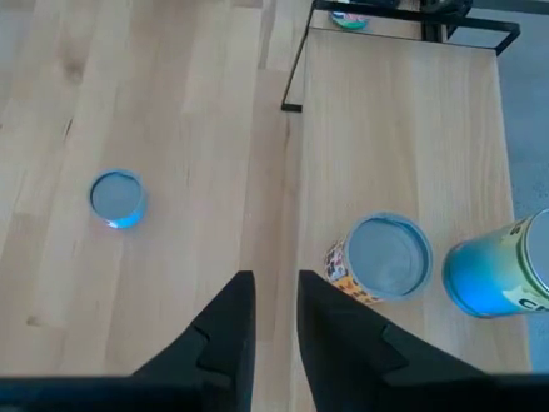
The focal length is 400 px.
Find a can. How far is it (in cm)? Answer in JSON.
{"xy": [548, 264], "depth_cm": 25.2}
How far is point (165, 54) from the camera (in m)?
0.573
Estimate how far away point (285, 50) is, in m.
0.585
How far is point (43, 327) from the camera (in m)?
0.459
